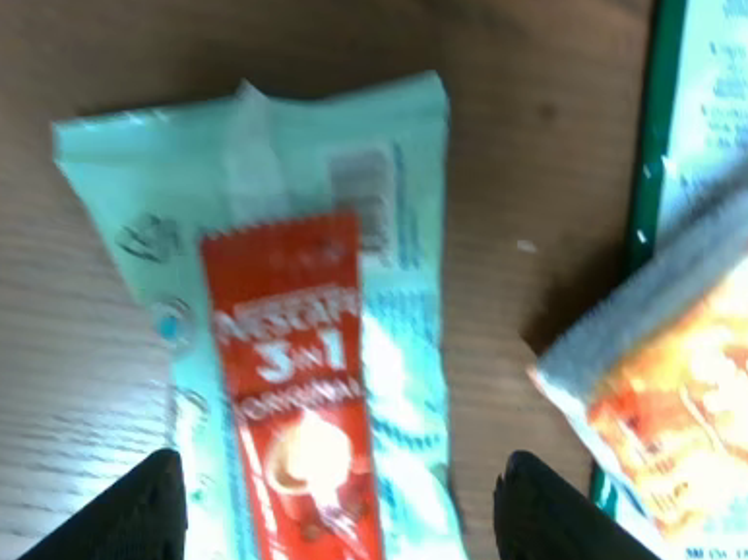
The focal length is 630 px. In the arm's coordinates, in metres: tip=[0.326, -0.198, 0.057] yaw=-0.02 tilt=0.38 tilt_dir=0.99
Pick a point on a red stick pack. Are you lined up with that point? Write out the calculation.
Red stick pack: pixel (281, 266)
Where the gripper would land: (294, 403)
Gap right in the picture ≈ -0.003 m
Gap up in the picture ≈ 0.028 m
Picture right, in the arm's axes = (cos(yaw), sin(yaw)) = (cos(-0.02), sin(-0.02)) = (1.000, -0.020)
Picture up, in the arm's axes = (-sin(yaw), cos(yaw)) = (0.020, 1.000)
Move = gap right * picture right + gap up * picture up = -0.003 * (1.000, -0.020) + 0.028 * (0.020, 1.000) = (-0.002, 0.028) m
New position = tip + move = (0.326, -0.198) + (-0.002, 0.028) = (0.324, -0.170) m
Length of the move = sqrt((-0.002)^2 + 0.028^2) = 0.028 m
Lined up (within 0.02 m)? 0.028 >= 0.02, so no
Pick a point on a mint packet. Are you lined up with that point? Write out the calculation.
Mint packet: pixel (183, 173)
Where the gripper would land: (294, 403)
Gap right in the picture ≈ -0.022 m
Gap up in the picture ≈ 0.047 m
Picture right, in the arm's axes = (cos(yaw), sin(yaw)) = (cos(-0.02), sin(-0.02)) = (1.000, -0.020)
Picture up, in the arm's axes = (-sin(yaw), cos(yaw)) = (0.020, 1.000)
Move = gap right * picture right + gap up * picture up = -0.022 * (1.000, -0.020) + 0.047 * (0.020, 1.000) = (-0.021, 0.047) m
New position = tip + move = (0.326, -0.198) + (-0.021, 0.047) = (0.305, -0.151) m
Length of the move = sqrt((-0.021)^2 + 0.047^2) = 0.051 m
Lined up (within 0.02 m)? 0.051 >= 0.02, so no
